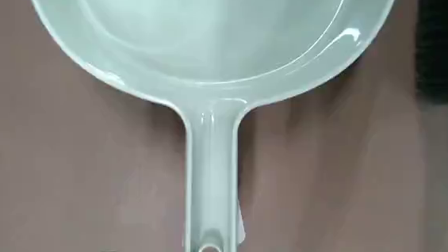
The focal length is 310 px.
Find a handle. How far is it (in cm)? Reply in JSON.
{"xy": [211, 125], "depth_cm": 17.6}
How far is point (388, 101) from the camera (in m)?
0.234
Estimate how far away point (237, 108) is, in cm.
18.0
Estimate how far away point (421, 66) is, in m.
0.227
